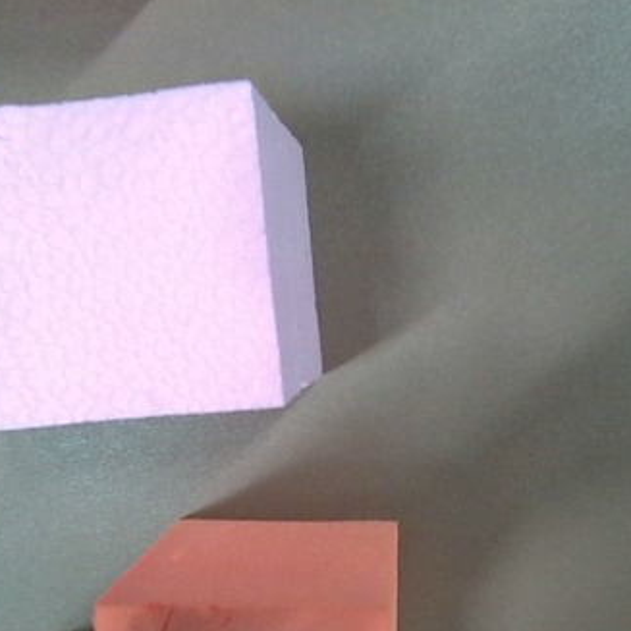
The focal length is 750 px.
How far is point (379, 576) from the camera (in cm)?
17.0
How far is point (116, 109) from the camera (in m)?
0.133
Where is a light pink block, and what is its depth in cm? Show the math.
Location: (128, 232)
Edges: (111, 98), (144, 415)
Span in pixels = sqrt((144 - 111)^2 + (415 - 98)^2) = 319 px
Real span ≈ 5.8 cm
Distance = focal length * real span / span in pixels = 750 * 5.8 / 319 = 13.6 cm
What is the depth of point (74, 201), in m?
0.137
